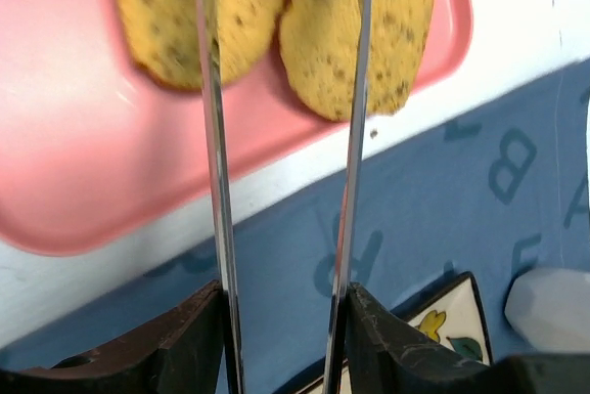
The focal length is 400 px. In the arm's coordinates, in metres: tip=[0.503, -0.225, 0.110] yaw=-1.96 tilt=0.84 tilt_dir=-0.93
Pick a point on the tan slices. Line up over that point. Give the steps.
Tan slices: at (327, 57)
Where the gripper would land: (212, 249)
Offset right in the image ≈ 0.054 m
Offset up in the image ≈ 0.100 m
Image right, in the arm's axes = (cos(yaw), sin(yaw)) = (cos(-1.96), sin(-1.96)) = (-0.379, -0.925)
Image up, in the arm's axes = (-sin(yaw), cos(yaw)) = (0.925, -0.379)
Move = offset right × image right + offset up × image up = 0.054 × (-0.379, -0.925) + 0.100 × (0.925, -0.379) = (0.072, -0.088) m
Target = tip + move = (0.503, -0.225) + (0.072, -0.088) = (0.575, -0.313) m
Length of the move = √(0.072² + (-0.088)²) = 0.114 m
Already lined up (within 0.02 m)? 0.114 ≥ 0.02, so no
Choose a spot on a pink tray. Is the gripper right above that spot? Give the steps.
Pink tray: at (72, 170)
Where the gripper would land: (212, 249)
Offset right in the image ≈ -0.065 m
Offset up in the image ≈ 0.043 m
Image right, in the arm's axes = (cos(yaw), sin(yaw)) = (cos(-1.96), sin(-1.96)) = (-0.379, -0.925)
Image up, in the arm's axes = (-sin(yaw), cos(yaw)) = (0.925, -0.379)
Move = offset right × image right + offset up × image up = -0.065 × (-0.379, -0.925) + 0.043 × (0.925, -0.379) = (0.064, 0.044) m
Target = tip + move = (0.503, -0.225) + (0.064, 0.044) = (0.567, -0.181) m
Length of the move = √(0.064² + 0.044²) = 0.078 m
Lined up (within 0.02 m)? 0.078 ≥ 0.02, so no
